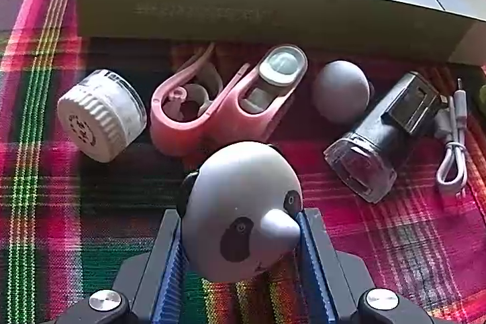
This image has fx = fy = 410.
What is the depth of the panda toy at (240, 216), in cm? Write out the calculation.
Real size ≈ 3.7 cm
Edge pixels: (231, 144), (248, 278)
Size in the image = √((248 - 231)² + (278 - 144)²) = 135 px
Distance from the camera = focal length × real size / size in the image = 410 × 3.7 / 135 = 11.2 cm
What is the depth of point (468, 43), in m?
0.210
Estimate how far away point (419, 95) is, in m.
0.168
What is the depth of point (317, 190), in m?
0.149
